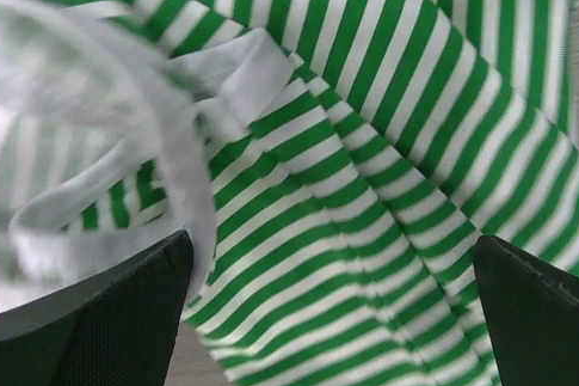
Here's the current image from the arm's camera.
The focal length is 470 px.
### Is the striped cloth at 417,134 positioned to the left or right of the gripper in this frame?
Right, judging by the image.

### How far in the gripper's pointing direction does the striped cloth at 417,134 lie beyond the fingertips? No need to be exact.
Around 0.04 m to go.

